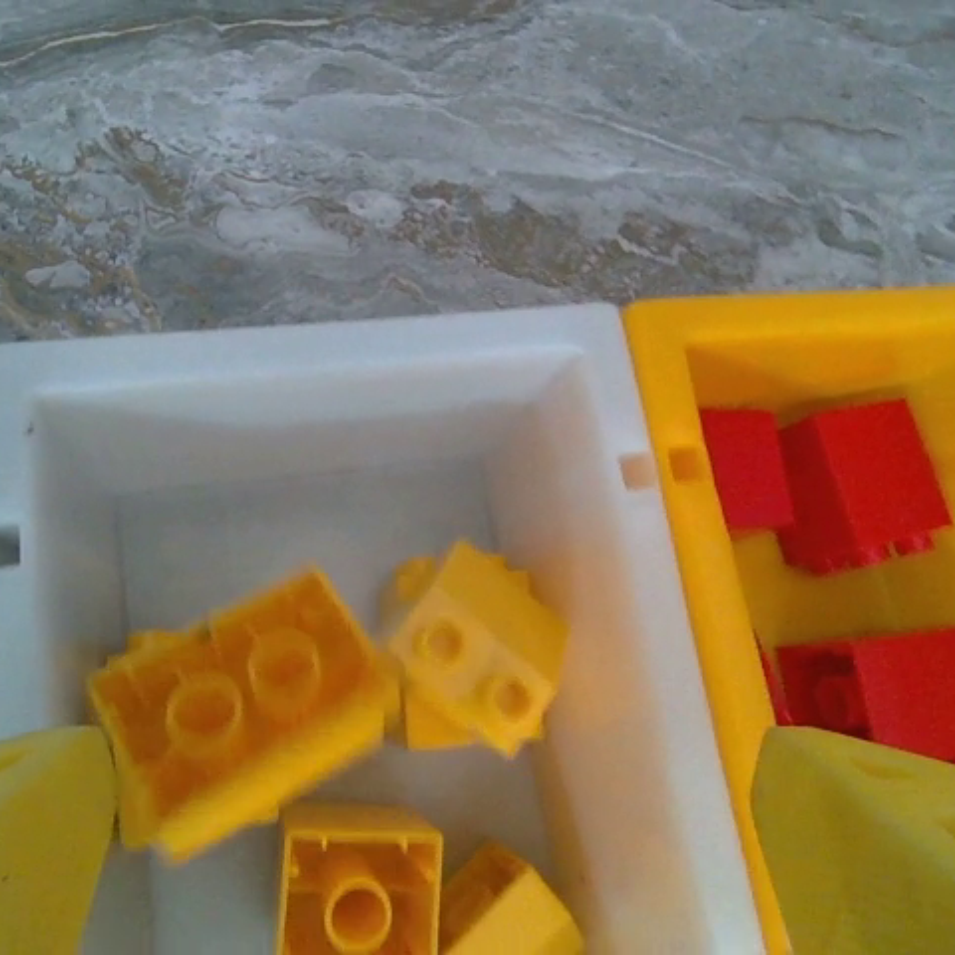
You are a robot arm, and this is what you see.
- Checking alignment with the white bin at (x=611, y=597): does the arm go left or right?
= right
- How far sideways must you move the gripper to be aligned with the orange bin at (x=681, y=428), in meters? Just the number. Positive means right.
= +0.048
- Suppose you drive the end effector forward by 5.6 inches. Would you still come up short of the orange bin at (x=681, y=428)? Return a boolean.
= False
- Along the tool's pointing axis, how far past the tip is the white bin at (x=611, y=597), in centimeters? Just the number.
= 6.0
